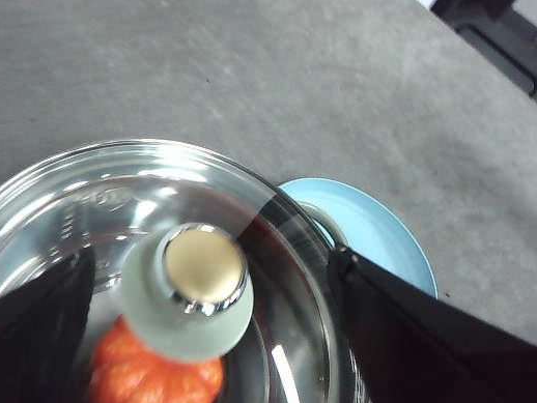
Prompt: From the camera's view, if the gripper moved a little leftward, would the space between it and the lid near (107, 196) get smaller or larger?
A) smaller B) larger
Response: A)

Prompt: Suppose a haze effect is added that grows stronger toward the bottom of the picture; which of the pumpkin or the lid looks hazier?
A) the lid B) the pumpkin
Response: B)

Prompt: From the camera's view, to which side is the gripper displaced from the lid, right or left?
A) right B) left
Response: A)

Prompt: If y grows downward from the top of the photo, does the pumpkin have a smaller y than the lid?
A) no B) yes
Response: A)

